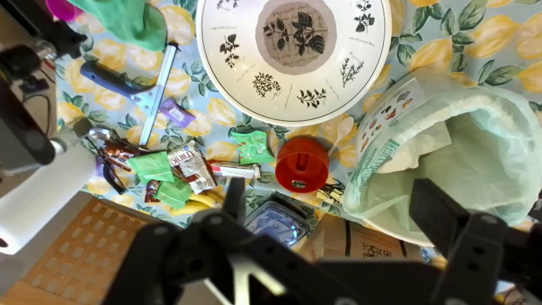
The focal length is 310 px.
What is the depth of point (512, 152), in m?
0.43
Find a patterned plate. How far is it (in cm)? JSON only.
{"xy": [292, 91], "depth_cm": 64.3}
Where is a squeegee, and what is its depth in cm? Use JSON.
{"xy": [159, 92], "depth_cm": 71.2}
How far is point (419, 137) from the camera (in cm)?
58.5
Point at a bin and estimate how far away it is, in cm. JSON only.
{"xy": [398, 232], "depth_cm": 54.3}
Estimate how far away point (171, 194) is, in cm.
84.1
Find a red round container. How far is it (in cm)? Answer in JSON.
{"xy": [302, 164], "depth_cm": 76.2}
